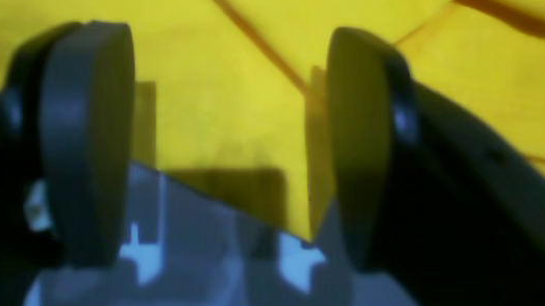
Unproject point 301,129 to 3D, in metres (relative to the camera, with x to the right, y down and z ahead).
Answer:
(0.008, -0.007, 0.162)

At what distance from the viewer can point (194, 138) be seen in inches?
6.59

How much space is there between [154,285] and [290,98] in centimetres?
7.3

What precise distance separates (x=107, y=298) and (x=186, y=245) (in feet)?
0.106

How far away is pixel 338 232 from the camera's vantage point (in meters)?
0.170

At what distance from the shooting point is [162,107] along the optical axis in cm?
16.8

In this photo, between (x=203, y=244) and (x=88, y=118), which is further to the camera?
(x=203, y=244)

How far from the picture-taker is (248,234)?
0.570 ft

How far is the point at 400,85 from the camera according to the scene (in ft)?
0.287

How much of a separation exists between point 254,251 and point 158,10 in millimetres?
77

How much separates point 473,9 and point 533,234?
0.339 feet

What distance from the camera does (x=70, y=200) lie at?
84mm

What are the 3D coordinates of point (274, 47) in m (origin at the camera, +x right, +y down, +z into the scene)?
(0.000, -0.029, 0.155)

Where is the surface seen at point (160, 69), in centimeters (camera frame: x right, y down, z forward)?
(-3.4, -2.5, 16.7)

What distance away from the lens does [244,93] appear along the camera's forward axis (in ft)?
0.535

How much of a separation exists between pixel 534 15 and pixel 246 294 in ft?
0.363

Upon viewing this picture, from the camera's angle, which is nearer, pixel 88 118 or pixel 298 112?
pixel 88 118

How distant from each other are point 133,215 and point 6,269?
0.314 feet

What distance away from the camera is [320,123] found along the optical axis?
16.0 centimetres

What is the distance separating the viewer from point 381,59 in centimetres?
9.1

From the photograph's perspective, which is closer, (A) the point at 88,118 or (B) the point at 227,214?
(A) the point at 88,118
